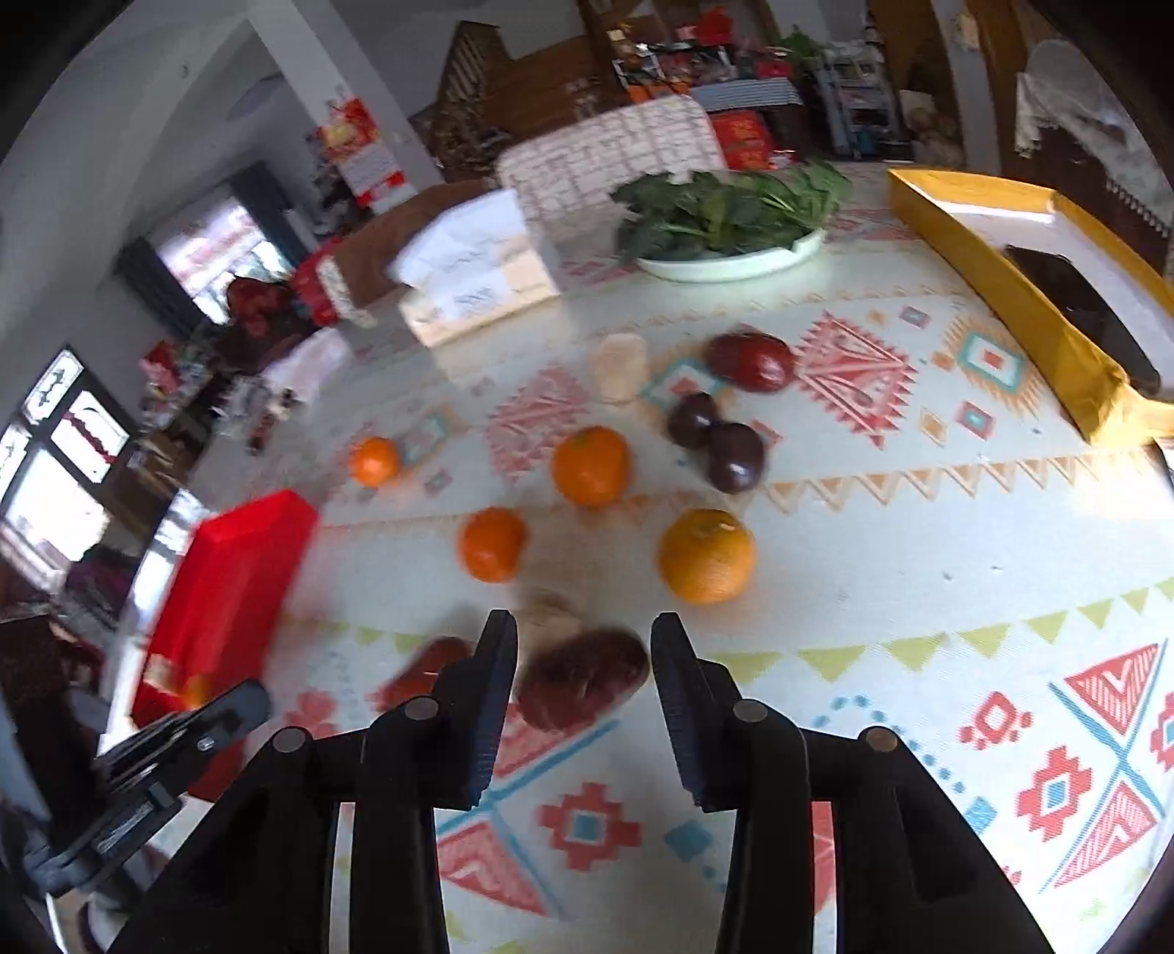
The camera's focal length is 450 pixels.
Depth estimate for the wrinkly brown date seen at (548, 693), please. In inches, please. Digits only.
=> 4.7
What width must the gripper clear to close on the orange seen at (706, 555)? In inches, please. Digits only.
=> 1.3
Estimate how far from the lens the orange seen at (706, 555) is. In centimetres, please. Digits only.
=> 13.9
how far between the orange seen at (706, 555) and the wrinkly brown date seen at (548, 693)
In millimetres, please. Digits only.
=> 65
